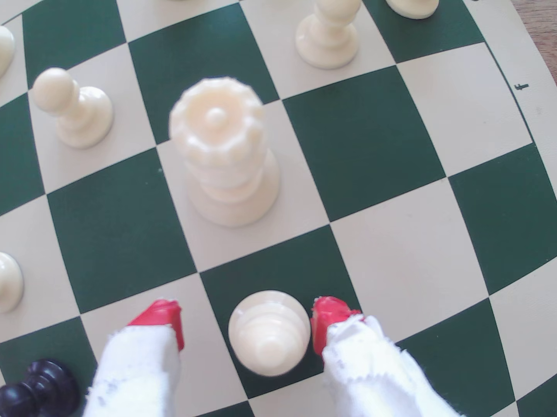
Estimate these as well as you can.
Q1. How much distance separates the camera from the spot at 195,333 (centimeters)?
A1. Approx. 12.3 cm.

Q2. How much distance separates the camera from the spot at 238,179 (centimeters)?
A2. Approx. 9.6 cm.

Q3. How much distance separates the camera from the spot at 89,243 (centimeters)?
A3. Approx. 12.6 cm.

Q4. How much distance separates the camera from the spot at 42,283 (centimeters)?
A4. Approx. 12.4 cm.

Q5. How much distance separates the camera from the spot at 65,195 (centimeters)?
A5. Approx. 12.8 cm.

Q6. How much distance separates the camera from the spot at 356,231 (centimeters)?
A6. Approx. 12.8 cm.

Q7. how far away is the spot at 457,96 from the camera in this shot
(Unit: centimeters)
A7. Approx. 13.6 cm.

